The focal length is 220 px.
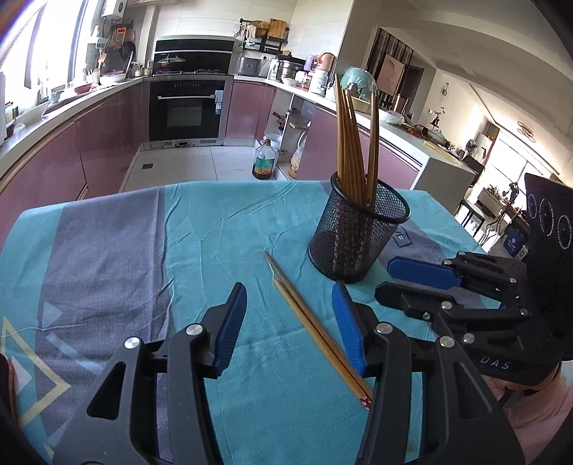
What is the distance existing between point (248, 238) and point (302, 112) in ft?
4.942

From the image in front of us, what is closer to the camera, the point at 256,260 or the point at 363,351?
the point at 363,351

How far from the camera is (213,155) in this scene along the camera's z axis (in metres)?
2.002

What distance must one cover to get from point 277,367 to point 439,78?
17.192 feet

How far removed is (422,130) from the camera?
6.769 feet

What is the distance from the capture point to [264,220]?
283 millimetres

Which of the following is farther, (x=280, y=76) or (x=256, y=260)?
(x=280, y=76)

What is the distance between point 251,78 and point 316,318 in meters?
2.272

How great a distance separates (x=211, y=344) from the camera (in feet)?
0.231

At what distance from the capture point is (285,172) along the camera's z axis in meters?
1.737

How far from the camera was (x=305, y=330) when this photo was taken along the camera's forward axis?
0.184m

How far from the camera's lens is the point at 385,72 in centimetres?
263.8

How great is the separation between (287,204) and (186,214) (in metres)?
0.143

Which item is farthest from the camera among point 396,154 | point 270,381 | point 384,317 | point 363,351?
point 396,154

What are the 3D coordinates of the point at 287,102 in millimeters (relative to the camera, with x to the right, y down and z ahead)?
(-12, -1062, 1602)

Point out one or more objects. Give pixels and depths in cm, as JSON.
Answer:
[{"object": "tablecloth", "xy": [229, 229], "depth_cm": 25.6}, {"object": "oven", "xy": [188, 108], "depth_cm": 175.6}]

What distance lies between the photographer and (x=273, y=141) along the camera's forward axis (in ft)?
5.984

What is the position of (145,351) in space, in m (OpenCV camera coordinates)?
(-0.054, 0.046, 0.061)
